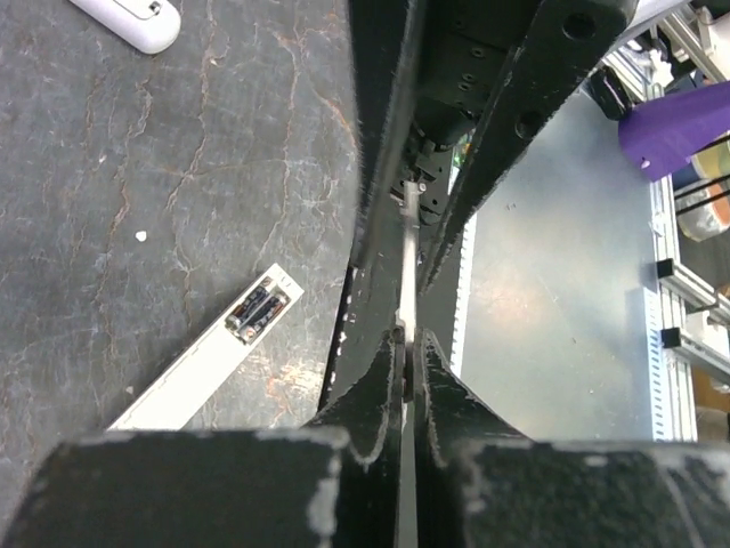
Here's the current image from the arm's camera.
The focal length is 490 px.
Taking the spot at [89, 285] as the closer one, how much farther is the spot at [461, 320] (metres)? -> 0.153
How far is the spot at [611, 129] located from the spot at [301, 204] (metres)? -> 0.601
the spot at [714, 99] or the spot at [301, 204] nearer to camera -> spot at [301, 204]
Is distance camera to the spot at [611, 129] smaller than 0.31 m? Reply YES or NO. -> NO
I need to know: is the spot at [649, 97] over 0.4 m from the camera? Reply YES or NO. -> YES
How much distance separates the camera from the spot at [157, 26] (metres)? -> 0.361
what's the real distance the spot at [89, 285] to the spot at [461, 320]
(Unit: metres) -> 0.302
